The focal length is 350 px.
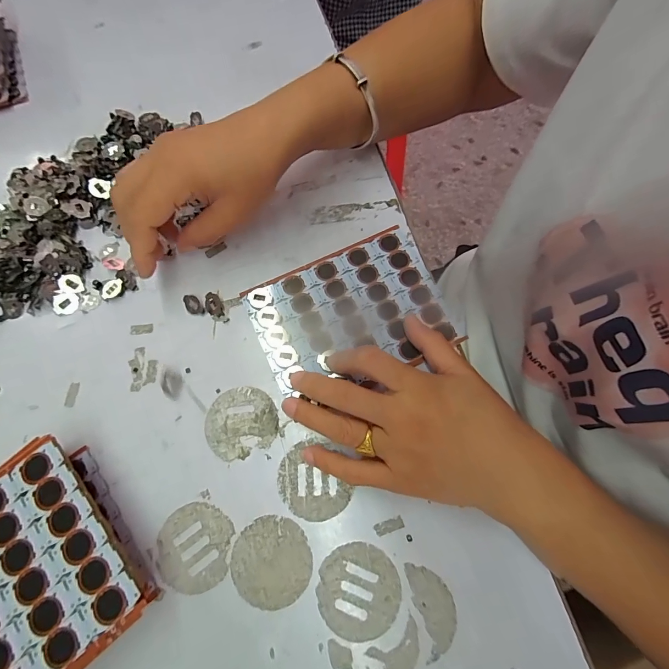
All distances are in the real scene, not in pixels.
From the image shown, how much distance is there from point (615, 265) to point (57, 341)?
397 millimetres

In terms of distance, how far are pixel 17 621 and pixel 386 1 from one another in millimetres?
918

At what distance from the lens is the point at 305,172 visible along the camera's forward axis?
1.103 ft

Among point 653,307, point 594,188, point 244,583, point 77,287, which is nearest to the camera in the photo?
point 653,307

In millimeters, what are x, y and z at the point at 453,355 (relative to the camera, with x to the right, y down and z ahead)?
(86, 15, 256)

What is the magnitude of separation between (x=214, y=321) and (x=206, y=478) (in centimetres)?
12.1

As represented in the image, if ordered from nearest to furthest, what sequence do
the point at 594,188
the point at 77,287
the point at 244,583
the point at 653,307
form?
1. the point at 653,307
2. the point at 594,188
3. the point at 244,583
4. the point at 77,287

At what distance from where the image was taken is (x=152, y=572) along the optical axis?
0.237 metres

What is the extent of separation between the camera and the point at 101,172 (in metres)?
0.330

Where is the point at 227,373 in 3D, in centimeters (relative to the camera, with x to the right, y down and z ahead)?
(-8.5, 3.1, 27.9)

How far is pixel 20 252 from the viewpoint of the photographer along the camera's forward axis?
0.304m

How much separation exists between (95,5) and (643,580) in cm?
74.1

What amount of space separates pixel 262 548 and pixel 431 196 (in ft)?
4.214

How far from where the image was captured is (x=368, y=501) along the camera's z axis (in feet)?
0.813

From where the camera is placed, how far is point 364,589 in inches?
9.12

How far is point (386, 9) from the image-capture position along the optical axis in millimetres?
656

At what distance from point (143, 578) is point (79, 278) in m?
0.241

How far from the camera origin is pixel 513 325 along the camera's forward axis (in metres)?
0.302

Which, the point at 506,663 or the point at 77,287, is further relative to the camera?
the point at 77,287

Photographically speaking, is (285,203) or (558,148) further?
(285,203)

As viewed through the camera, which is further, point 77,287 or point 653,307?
point 77,287

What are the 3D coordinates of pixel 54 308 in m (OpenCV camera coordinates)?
(-0.235, -0.022, 0.295)

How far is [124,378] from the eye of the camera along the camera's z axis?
0.280 meters
